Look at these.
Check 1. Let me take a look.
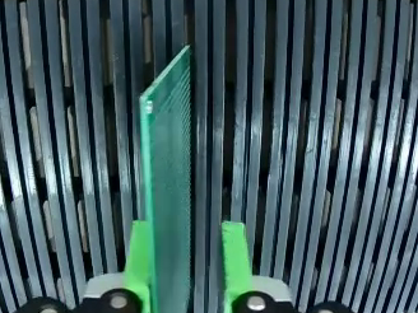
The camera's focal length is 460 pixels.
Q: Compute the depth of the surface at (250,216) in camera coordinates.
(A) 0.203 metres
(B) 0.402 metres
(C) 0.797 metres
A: A
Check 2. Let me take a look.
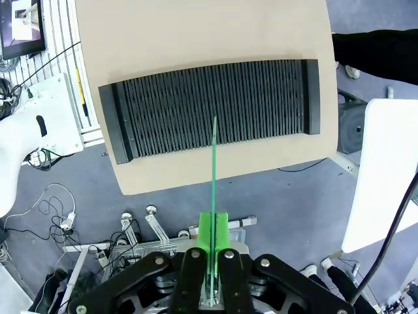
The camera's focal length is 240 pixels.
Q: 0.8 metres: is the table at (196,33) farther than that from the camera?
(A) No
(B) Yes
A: A
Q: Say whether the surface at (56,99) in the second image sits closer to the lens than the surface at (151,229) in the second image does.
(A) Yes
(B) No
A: A
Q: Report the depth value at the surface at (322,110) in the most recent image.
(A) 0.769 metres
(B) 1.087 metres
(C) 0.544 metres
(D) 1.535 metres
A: C
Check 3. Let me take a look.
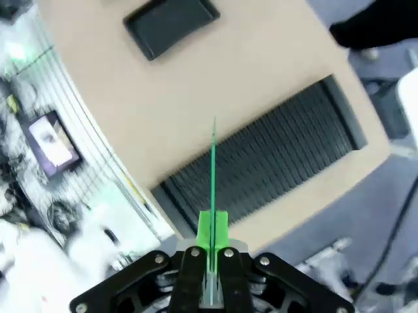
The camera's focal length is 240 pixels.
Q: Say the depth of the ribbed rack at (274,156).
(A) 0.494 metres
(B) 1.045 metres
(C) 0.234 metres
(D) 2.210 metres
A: A
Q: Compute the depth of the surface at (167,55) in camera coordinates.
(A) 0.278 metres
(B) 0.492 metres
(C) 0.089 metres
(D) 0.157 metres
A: B
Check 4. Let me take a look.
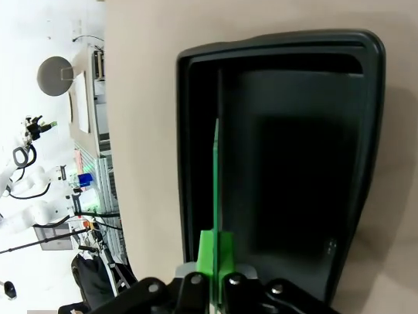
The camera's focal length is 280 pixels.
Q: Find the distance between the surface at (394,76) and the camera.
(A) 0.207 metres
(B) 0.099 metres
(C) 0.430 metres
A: B
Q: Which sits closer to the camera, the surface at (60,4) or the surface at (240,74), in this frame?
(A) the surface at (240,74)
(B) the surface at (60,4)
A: A
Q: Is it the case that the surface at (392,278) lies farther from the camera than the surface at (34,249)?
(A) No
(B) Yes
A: A
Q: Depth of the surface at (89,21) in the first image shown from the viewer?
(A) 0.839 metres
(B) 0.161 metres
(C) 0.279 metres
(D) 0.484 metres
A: B
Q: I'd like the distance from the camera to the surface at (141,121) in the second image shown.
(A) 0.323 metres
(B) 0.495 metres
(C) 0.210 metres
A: B
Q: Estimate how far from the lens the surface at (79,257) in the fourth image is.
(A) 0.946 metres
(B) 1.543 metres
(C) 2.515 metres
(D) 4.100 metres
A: B
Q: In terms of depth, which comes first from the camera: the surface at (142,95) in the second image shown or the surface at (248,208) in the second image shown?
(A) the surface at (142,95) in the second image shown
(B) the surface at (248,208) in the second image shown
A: A
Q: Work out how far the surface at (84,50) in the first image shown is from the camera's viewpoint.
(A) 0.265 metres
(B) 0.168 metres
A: B
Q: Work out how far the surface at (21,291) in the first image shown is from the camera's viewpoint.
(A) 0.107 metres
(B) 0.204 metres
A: B
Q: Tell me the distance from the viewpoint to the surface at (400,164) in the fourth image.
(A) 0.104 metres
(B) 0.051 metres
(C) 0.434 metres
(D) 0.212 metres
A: A
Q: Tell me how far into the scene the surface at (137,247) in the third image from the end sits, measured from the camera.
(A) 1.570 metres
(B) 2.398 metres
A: A
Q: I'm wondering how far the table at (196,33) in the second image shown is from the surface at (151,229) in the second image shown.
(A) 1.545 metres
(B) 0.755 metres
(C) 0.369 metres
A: A
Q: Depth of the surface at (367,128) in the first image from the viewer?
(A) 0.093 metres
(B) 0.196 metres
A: B
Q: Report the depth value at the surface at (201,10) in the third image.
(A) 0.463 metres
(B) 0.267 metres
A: A
